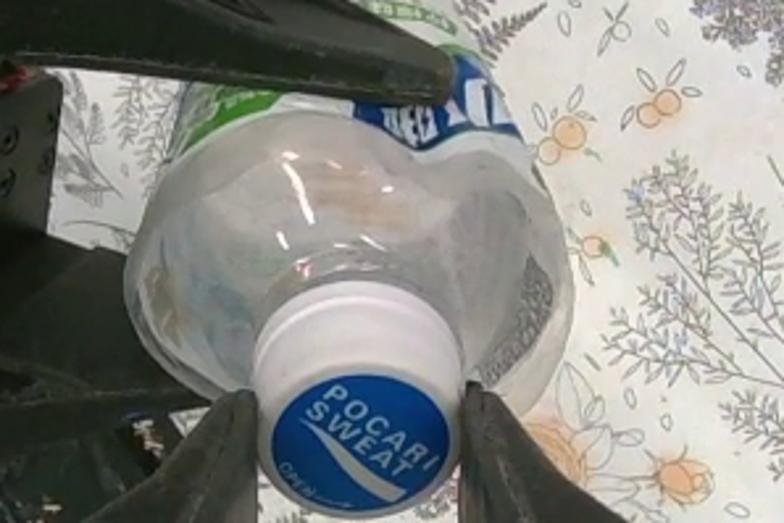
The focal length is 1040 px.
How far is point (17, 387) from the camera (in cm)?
18.7
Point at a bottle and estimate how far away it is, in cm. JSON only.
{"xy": [340, 258], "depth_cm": 15.4}
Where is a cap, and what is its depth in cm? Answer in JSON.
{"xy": [359, 361], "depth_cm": 13.6}
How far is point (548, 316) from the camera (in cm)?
17.7
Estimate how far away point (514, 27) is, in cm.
39.0
